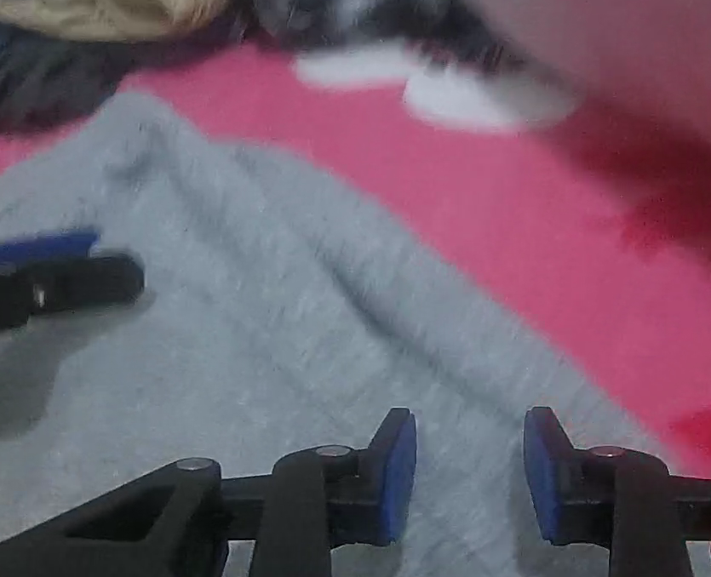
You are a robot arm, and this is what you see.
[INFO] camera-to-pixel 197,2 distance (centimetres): 40.1
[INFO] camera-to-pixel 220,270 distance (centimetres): 23.8
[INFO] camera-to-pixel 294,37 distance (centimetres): 41.8
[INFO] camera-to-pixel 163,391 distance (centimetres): 18.9
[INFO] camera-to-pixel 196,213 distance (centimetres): 25.4
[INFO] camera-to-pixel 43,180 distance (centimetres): 29.0
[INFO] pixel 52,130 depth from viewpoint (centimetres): 40.7
